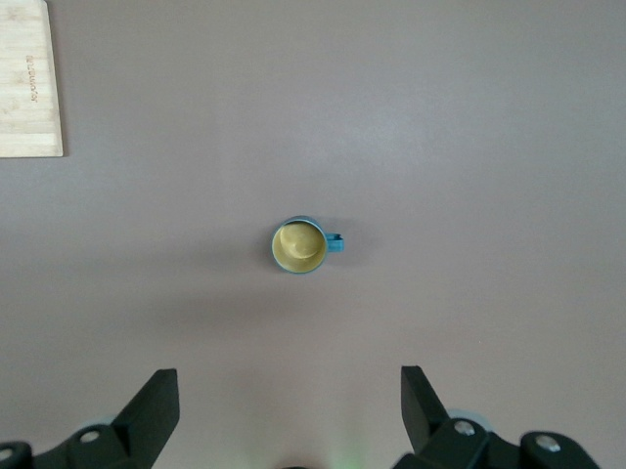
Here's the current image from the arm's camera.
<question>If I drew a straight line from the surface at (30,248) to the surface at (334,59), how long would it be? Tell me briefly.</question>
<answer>About 60.1 centimeters apart.</answer>
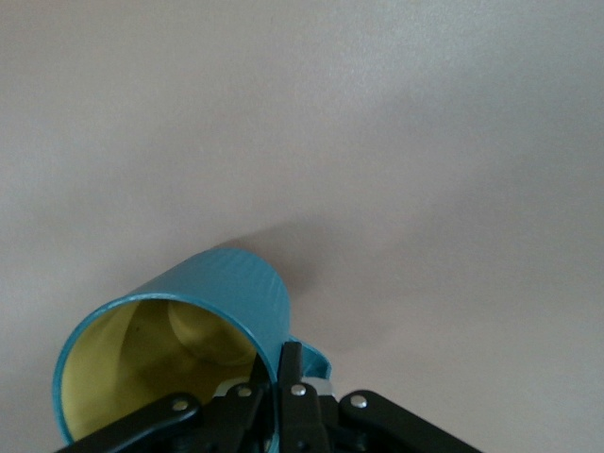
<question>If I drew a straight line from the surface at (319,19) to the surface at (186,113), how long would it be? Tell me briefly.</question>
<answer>About 9.1 centimeters apart.</answer>
